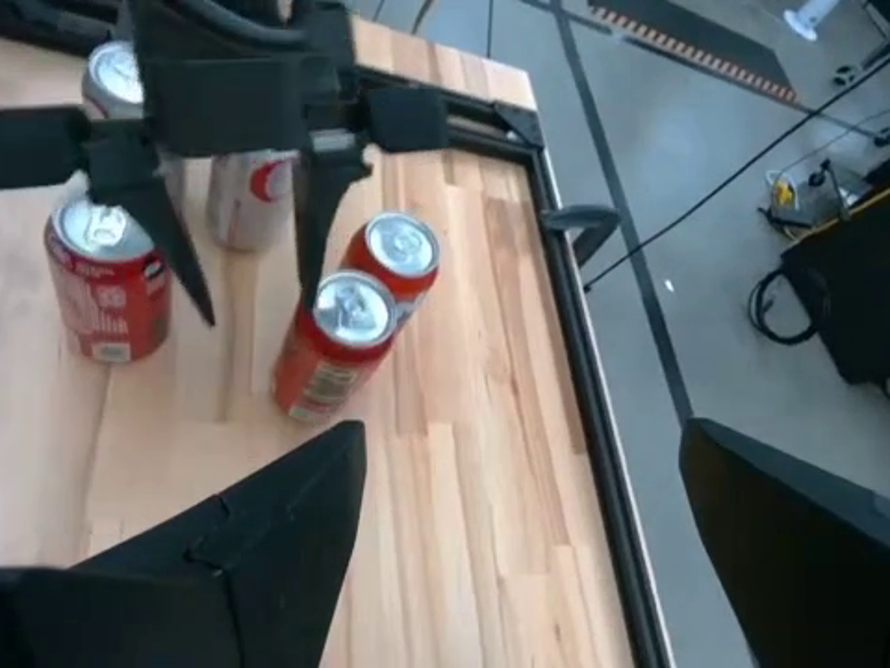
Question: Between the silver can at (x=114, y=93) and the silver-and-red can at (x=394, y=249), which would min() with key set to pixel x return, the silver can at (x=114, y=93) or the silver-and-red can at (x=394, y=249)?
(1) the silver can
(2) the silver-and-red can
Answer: 1

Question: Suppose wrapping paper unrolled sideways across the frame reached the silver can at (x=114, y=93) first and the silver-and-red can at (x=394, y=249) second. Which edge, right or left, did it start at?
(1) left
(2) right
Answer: 1

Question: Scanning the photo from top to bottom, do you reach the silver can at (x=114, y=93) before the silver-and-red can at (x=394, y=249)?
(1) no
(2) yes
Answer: 2

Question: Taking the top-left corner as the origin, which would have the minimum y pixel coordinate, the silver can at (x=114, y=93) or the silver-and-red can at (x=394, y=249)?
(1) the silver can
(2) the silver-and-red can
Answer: 1

